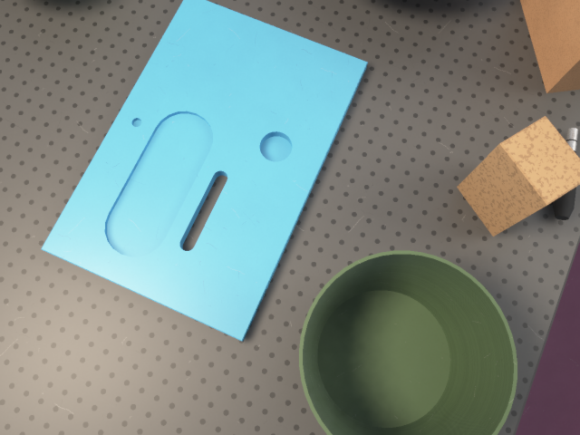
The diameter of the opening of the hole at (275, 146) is 0.8 in.
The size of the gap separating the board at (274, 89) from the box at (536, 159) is 3.3 in.
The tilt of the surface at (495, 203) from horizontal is 90°.
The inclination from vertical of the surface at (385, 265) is 7°.
